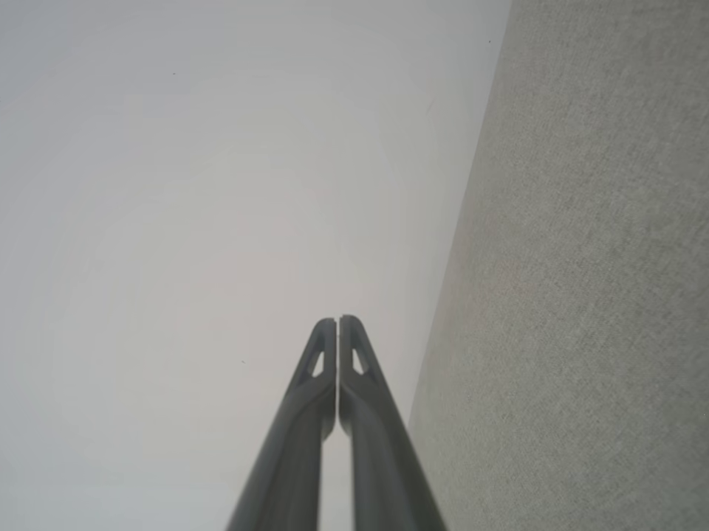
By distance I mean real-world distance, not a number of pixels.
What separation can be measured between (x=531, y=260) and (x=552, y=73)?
120 millimetres

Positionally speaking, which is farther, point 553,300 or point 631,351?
point 553,300

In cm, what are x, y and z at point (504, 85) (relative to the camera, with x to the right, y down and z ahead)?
(12.6, -15.2, 31.1)

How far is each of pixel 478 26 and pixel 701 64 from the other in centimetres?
39.4

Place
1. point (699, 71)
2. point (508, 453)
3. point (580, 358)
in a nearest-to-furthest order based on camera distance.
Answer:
point (699, 71) < point (580, 358) < point (508, 453)

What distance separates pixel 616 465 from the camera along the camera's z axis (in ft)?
0.562

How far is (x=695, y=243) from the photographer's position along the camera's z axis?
0.139 m

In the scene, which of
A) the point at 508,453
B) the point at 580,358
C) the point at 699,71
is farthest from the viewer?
the point at 508,453

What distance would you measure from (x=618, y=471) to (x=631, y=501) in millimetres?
12

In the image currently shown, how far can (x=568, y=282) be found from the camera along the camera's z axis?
8.15 inches

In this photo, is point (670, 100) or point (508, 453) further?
point (508, 453)

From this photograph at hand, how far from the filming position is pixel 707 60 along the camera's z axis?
5.27 inches

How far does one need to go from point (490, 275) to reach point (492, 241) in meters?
0.028

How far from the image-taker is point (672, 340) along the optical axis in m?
0.147

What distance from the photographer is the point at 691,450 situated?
13.8cm

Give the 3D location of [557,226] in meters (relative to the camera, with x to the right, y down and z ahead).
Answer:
(0.118, -0.023, 0.219)

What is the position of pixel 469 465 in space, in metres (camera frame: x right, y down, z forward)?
(0.103, 0.181, 0.334)

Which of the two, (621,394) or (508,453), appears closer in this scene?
(621,394)

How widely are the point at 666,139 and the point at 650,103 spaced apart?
0.020 meters

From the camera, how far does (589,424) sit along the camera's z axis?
0.616 ft

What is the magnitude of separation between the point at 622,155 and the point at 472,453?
0.876 feet

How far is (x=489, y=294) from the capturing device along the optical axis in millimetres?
306

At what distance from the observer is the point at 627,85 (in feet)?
0.566
